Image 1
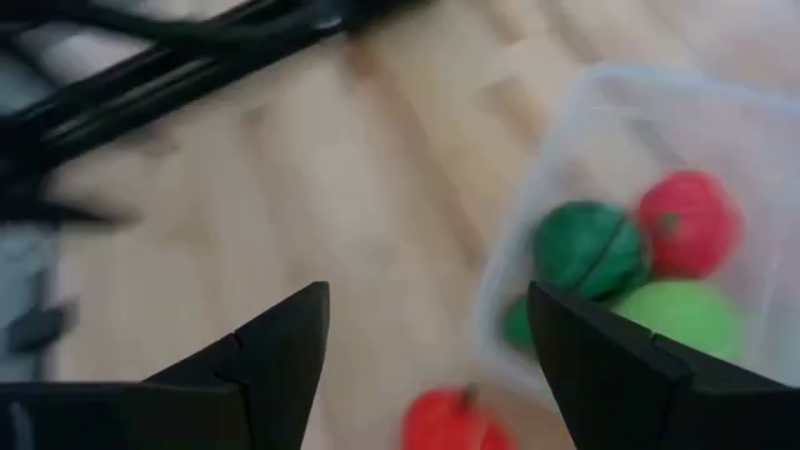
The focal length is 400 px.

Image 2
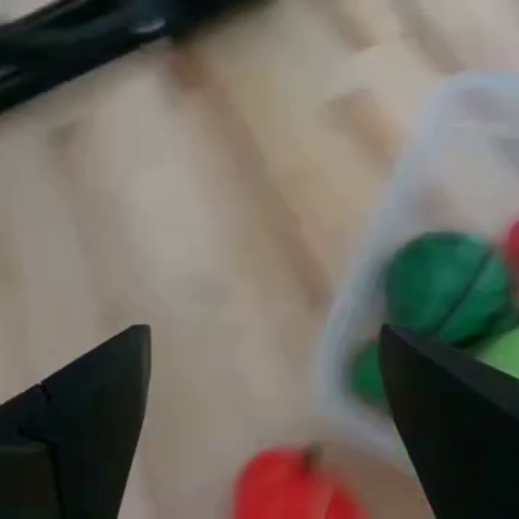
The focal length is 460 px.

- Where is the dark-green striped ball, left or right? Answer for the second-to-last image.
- right
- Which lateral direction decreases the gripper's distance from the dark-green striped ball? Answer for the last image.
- right
